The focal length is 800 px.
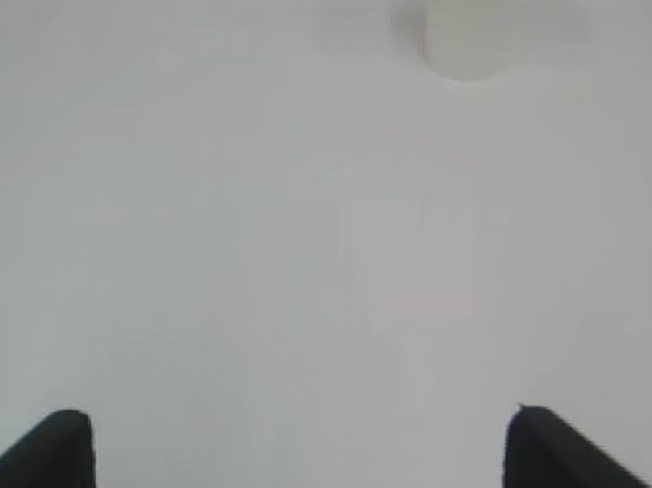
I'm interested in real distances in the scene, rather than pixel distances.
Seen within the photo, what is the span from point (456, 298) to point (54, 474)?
1.145 ft

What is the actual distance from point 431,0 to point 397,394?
0.855 feet

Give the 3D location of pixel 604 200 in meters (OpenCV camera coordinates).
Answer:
(0.161, -0.025, 0.476)

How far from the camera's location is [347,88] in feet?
1.77

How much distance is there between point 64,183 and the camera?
48.1 cm

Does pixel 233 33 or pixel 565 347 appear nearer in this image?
pixel 565 347

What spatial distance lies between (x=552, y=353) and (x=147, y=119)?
288 mm

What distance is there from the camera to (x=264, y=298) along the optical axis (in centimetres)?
43.0

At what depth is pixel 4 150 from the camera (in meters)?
0.50

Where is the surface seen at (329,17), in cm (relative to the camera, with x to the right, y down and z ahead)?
(0.2, -16.5, 58.7)

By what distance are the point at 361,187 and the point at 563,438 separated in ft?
1.25

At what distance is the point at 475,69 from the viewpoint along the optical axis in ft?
1.75

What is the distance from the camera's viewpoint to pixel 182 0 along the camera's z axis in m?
0.60

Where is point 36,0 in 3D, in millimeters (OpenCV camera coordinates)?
(-217, -182, 597)

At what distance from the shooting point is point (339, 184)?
483 mm

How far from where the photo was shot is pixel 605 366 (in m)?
0.41

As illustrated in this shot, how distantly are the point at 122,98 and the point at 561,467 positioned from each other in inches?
18.78

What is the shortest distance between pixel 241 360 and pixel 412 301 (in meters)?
0.10

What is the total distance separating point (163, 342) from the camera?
412mm

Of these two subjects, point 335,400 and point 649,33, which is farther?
point 649,33
